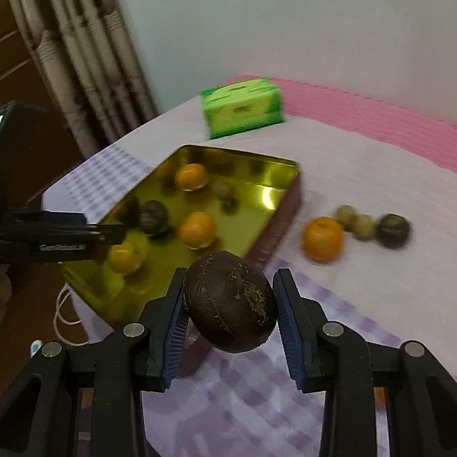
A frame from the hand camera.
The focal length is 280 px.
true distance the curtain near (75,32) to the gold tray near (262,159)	1101 mm
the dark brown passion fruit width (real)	32 mm
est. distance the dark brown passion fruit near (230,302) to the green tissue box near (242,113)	399 mm
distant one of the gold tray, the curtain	The curtain
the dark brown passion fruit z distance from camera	92 mm
